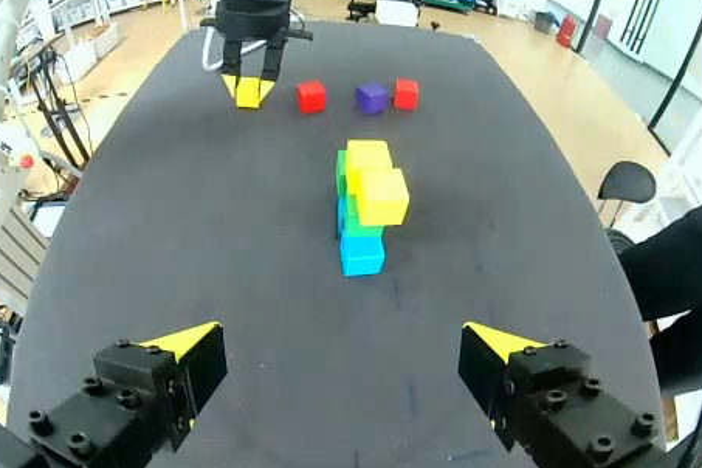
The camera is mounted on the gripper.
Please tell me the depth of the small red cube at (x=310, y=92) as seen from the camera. around 39.7cm
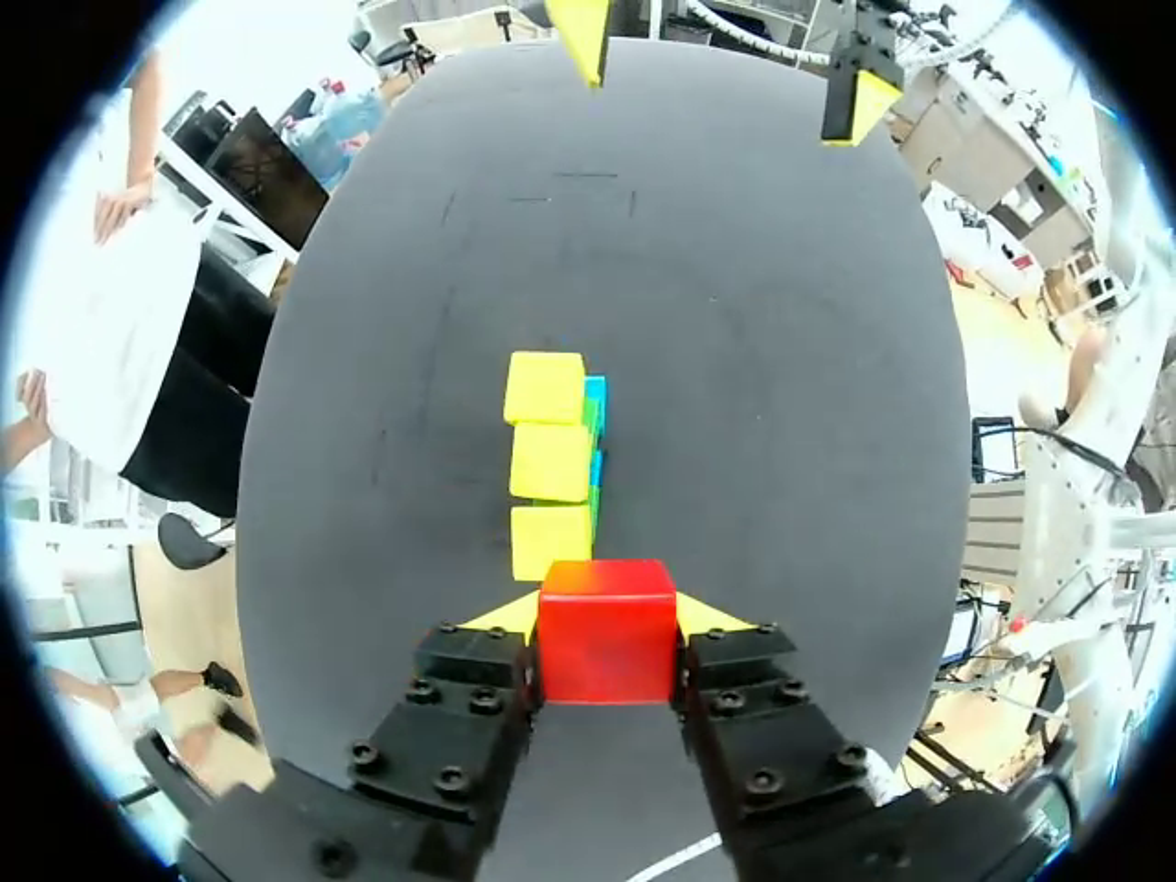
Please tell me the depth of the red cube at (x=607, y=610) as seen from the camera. around 8.2cm
